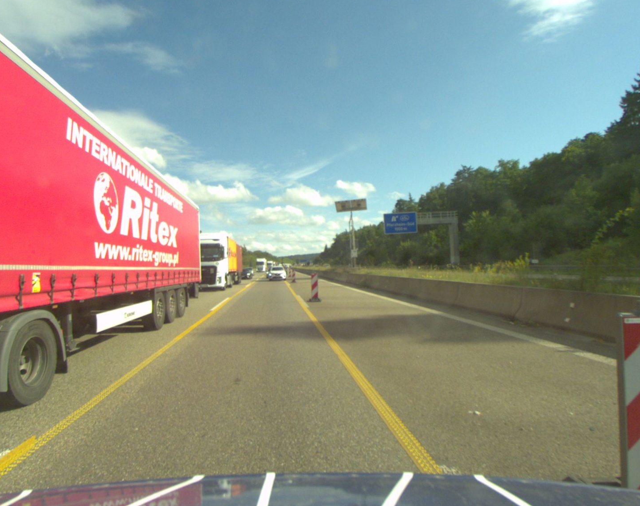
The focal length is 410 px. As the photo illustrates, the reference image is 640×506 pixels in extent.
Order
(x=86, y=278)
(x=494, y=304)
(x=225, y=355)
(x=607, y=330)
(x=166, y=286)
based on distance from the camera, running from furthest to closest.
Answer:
(x=494, y=304), (x=166, y=286), (x=607, y=330), (x=225, y=355), (x=86, y=278)

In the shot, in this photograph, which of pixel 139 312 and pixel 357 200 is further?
pixel 357 200

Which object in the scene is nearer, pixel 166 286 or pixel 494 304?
pixel 166 286

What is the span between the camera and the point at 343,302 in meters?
17.2

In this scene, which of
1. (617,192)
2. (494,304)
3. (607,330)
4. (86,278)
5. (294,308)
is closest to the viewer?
(86,278)

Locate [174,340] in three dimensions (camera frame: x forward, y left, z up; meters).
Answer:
(9.10, 3.47, -2.05)

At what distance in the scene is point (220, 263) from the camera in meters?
25.7

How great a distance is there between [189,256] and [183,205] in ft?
5.78

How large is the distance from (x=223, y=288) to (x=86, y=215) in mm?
21067

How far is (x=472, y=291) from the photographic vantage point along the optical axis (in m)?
13.4

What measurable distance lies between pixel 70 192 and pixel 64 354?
244cm

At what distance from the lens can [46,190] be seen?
15.5 ft

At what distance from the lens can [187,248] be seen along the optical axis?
12849mm

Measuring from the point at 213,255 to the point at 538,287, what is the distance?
21486mm

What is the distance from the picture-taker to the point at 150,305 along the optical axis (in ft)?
30.3

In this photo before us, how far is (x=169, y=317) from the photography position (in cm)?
1073

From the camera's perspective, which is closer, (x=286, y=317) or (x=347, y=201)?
(x=286, y=317)

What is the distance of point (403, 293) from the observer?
1967 cm

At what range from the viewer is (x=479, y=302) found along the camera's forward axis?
505 inches

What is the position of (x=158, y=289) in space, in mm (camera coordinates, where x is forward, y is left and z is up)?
(9568, 4058, -910)

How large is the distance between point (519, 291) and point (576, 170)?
89.1 m

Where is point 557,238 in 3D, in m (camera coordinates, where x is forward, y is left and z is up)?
(46.37, -24.45, 1.39)

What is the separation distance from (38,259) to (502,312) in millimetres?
10910
